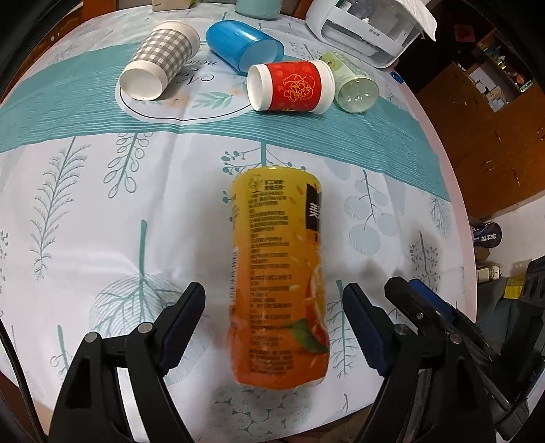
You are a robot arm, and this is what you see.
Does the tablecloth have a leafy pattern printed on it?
Yes, it has leafy sprigs printed on it.
which is nearer, the white leaf-print tablecloth near [102, 211] or the point at [124, 112]
The white leaf-print tablecloth near [102, 211].
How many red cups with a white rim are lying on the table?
Just one.
Depth to the point at [143, 182], please.
144 mm.
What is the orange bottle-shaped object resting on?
It is resting on the table covered with a patterned cloth.
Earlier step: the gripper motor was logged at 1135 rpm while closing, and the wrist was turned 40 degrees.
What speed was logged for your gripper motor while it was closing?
My gripper motor was logged at 1135 rpm.
